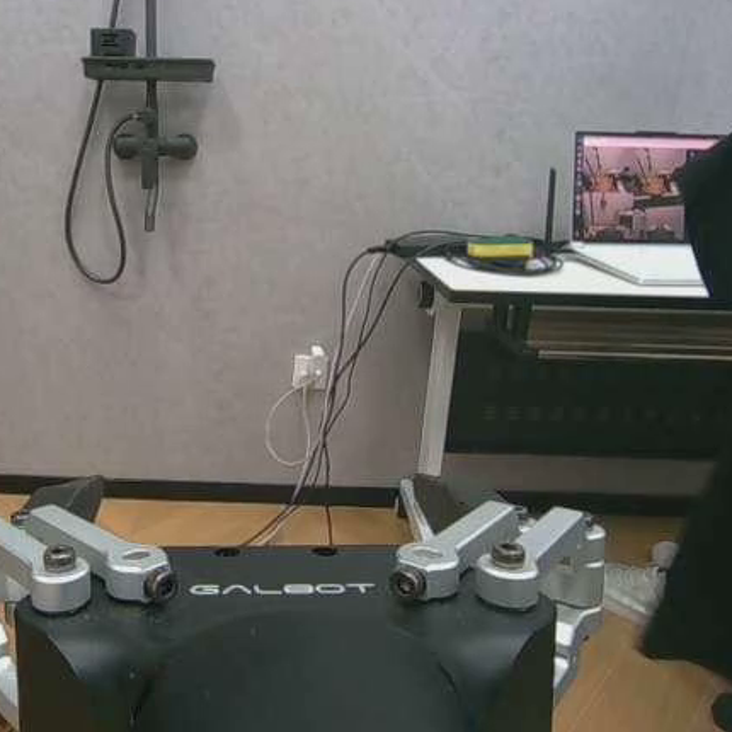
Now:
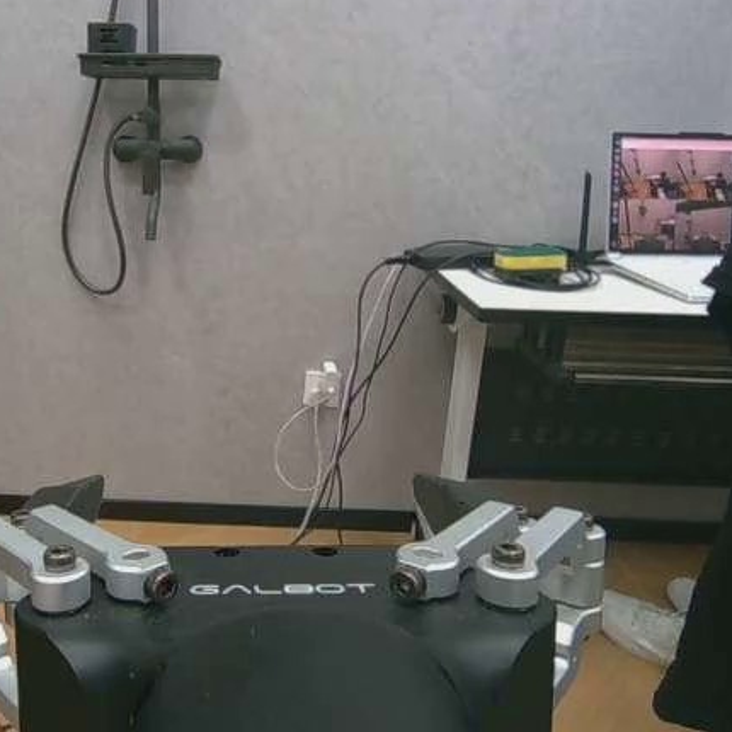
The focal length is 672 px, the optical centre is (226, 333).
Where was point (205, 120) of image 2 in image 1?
[199, 119]
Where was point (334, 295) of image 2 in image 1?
[321, 283]
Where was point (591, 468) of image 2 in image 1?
[559, 443]
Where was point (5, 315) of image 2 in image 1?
[11, 303]
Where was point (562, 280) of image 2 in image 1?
[528, 266]
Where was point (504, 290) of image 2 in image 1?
[476, 275]
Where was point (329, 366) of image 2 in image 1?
[316, 350]
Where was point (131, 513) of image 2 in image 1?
[131, 491]
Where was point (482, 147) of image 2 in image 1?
[458, 144]
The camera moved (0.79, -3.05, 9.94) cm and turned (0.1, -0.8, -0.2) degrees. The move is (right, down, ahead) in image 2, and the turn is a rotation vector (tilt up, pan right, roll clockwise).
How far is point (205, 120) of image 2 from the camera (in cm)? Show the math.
In image 1: (199, 119)
Lens distortion: small
Without the rotation = (199, 119) rotated by (-0.1, 0.8, 0.2) degrees = (209, 120)
Parallax in x = 209 - 205 = 4 px, too small to triangulate
Depth by eye ≈ 141.5 cm
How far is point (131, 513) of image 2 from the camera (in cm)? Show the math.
In image 1: (131, 491)
Lens distortion: small
Without the rotation = (131, 491) rotated by (-0.1, 0.8, 0.2) degrees = (140, 492)
Parallax in y = 492 - 513 = -21 px
Pixels from centre = 492 - 333 = 159 px
Depth = (focal length · move down - pixels from centre · move ahead) / parallax = (672 · (-3.05) - 159 · 9.94) / (-21) = (-2049.6 - 1580.46) / (-21) = -3630.06 / (-21) = 172.9 cm
